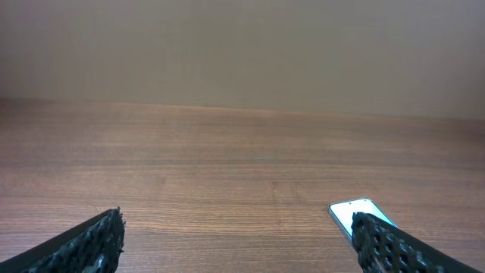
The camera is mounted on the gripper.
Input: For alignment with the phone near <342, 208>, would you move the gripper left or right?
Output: right
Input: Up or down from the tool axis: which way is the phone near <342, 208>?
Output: down
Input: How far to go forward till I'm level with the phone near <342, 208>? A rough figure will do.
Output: approximately 7 inches
